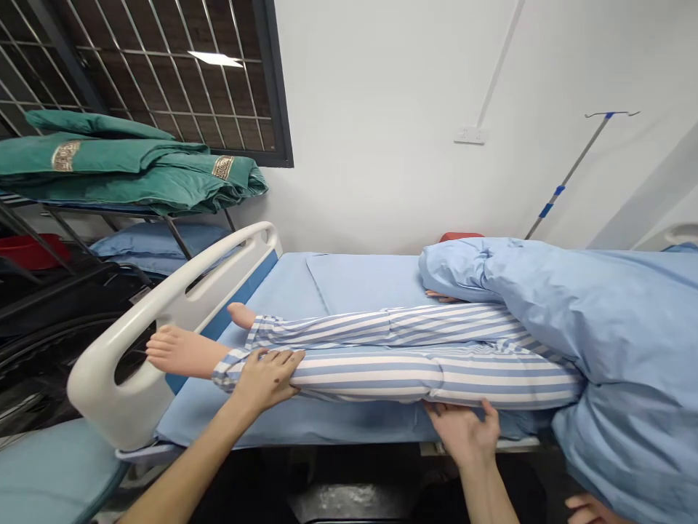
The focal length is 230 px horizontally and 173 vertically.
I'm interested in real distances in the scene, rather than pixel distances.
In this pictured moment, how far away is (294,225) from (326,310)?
93.5 cm

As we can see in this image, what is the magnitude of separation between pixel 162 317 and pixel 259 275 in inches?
17.22

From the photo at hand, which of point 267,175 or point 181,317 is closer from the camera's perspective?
point 181,317

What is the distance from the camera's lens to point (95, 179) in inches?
39.77

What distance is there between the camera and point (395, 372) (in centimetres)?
37.5

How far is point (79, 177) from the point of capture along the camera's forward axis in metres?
1.04

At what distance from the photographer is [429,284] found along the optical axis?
881mm

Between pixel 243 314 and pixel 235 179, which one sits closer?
pixel 243 314

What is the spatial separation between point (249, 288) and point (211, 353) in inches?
18.46

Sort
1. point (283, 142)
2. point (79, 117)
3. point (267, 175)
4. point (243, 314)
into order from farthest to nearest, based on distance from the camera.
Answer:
point (267, 175) > point (283, 142) > point (79, 117) > point (243, 314)

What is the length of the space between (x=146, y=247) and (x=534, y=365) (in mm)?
1773

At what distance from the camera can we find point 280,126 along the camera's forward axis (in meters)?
1.22

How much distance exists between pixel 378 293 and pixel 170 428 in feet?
2.22

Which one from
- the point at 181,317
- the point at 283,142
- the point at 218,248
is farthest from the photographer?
the point at 283,142

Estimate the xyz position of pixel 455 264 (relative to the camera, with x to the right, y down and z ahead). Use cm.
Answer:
(36.4, 0.8, 73.5)

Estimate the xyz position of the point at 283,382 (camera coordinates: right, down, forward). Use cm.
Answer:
(-10.0, 25.2, 37.0)

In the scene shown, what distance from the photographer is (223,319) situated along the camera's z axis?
69.3 centimetres

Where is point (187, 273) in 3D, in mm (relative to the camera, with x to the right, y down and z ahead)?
(-365, 35, 558)

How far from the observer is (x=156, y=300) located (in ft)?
1.59

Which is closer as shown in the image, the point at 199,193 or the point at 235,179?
the point at 199,193

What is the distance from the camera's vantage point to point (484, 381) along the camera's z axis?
0.38 meters

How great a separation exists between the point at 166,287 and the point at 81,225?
1817mm

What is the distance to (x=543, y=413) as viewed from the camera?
0.45 meters
